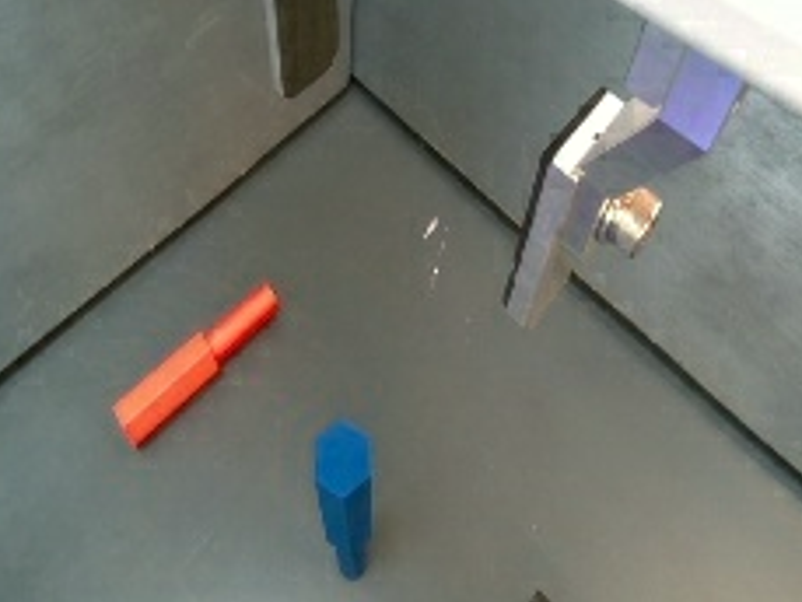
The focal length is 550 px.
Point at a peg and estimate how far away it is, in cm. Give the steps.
Position in the image: (341, 498)
Edges: (320, 500), (369, 500)
Span in pixels = 369 - 320 = 49 px
Physical span: about 1.8 cm
Depth = focal length * physical span / span in pixels = 550 * 1.8 / 49 = 20.2 cm
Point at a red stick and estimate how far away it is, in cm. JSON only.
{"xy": [194, 372], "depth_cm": 30.8}
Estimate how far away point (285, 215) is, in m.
0.384
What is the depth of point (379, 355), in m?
0.333
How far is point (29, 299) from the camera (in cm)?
32.5
